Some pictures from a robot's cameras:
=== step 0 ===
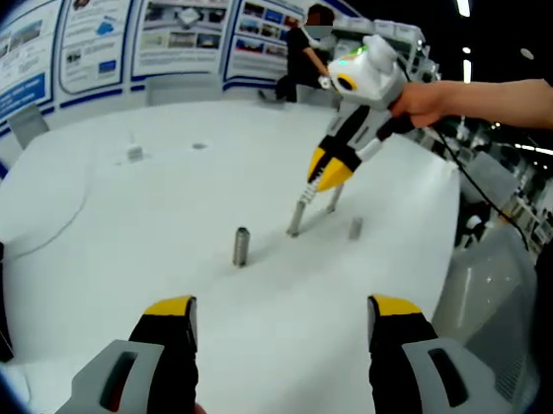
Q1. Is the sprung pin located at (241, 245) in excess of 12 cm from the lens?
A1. Yes.

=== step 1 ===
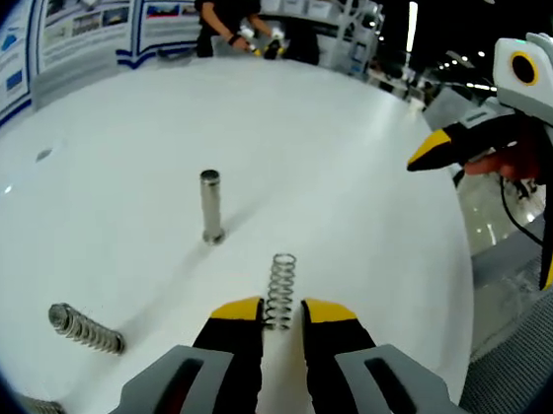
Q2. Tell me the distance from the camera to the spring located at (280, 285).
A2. 13.1 cm.

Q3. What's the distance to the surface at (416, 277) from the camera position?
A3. 15.2 cm.

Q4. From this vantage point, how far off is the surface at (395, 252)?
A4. 17.0 cm.

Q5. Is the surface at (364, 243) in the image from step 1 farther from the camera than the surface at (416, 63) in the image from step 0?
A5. No.

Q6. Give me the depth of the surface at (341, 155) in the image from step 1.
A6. 27.9 cm.

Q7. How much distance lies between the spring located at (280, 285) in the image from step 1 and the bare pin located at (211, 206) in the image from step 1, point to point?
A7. 6.7 cm.

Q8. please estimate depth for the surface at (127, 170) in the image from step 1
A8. 18.5 cm.

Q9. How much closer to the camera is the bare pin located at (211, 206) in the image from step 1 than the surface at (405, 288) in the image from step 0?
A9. 13.4 cm.

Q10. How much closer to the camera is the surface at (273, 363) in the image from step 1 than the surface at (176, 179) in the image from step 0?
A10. 26.9 cm.

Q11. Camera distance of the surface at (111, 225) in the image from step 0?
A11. 24.3 cm.

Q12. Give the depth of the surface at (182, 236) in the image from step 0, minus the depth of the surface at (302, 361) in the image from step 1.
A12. 16.8 cm.

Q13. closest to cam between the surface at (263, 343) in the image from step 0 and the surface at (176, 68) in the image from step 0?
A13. The surface at (263, 343) in the image from step 0.

